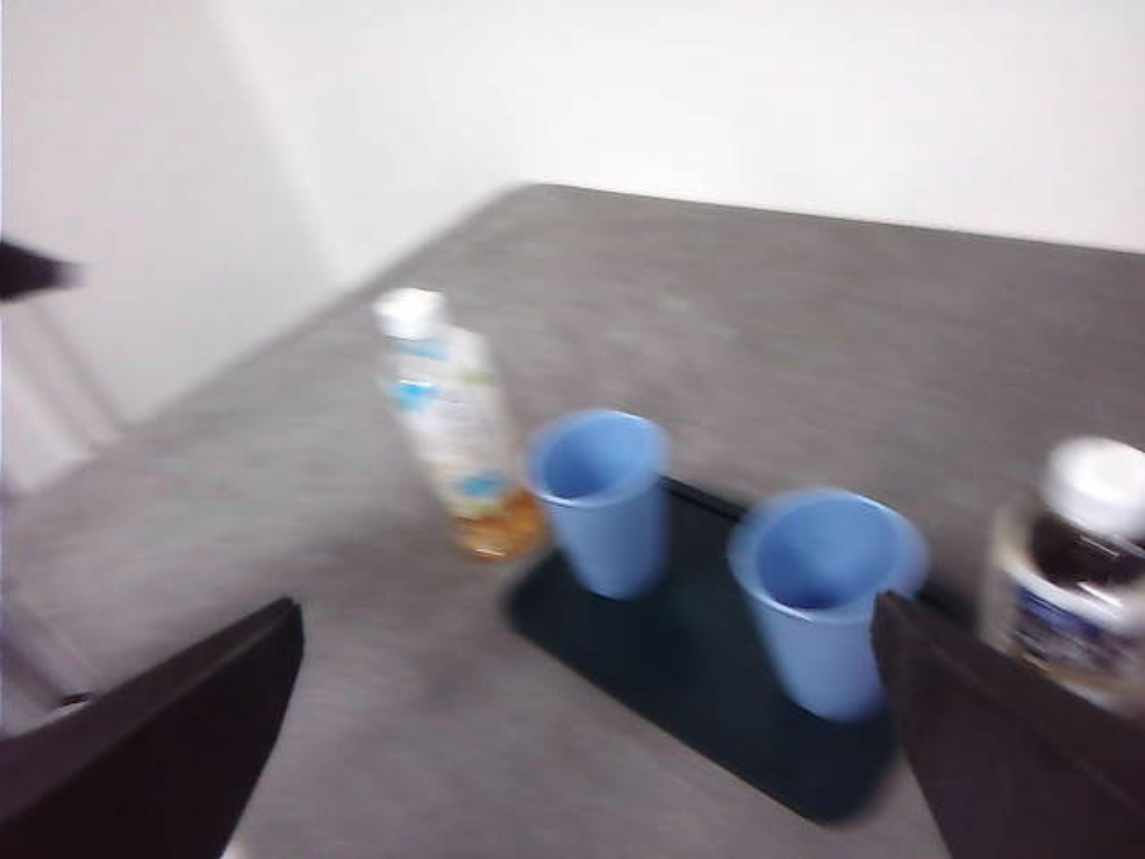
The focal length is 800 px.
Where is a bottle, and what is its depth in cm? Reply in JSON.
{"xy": [439, 380], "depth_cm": 49.6}
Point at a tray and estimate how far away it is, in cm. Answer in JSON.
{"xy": [677, 654], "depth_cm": 49.3}
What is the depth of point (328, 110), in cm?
128.4
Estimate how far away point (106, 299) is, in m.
1.305
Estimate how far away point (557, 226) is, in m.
0.982
